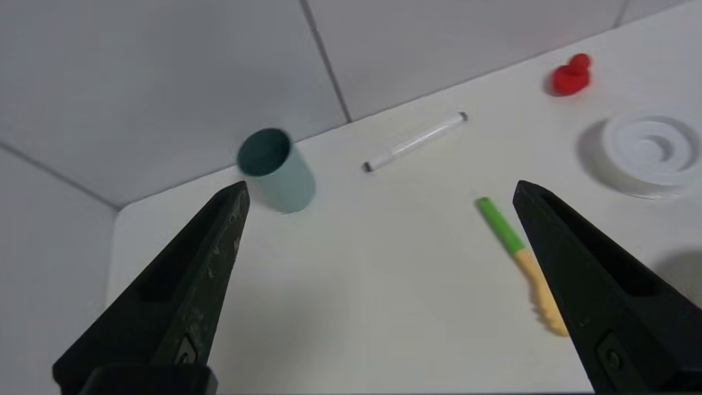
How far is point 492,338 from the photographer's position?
379 mm

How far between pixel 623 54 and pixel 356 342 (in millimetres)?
530

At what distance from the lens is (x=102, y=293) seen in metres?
0.516

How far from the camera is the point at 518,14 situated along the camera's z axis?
473mm

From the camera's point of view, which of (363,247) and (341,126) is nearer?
(363,247)

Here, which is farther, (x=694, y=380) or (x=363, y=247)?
(x=363, y=247)

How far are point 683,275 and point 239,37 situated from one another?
1.747ft

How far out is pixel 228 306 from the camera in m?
0.469

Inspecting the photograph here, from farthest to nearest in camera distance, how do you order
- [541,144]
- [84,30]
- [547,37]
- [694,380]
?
[547,37] > [541,144] > [84,30] > [694,380]

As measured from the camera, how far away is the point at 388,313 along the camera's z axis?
0.416 meters

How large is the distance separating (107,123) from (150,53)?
12.5 cm

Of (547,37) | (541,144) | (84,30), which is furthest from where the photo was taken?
(547,37)

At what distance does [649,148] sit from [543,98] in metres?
0.146

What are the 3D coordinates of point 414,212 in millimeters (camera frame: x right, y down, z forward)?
(82, 19, 471)

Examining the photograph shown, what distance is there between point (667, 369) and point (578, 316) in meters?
0.025

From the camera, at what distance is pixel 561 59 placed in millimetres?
531

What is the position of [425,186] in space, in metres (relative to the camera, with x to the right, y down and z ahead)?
(0.099, -0.015, 0.485)

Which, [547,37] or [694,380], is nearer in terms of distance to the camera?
[694,380]

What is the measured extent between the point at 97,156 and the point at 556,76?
0.639 metres

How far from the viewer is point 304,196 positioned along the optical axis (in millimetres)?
494

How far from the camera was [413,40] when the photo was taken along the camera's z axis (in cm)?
47.0

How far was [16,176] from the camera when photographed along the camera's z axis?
1.467 feet

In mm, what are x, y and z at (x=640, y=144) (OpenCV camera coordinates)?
(329, -60, 412)
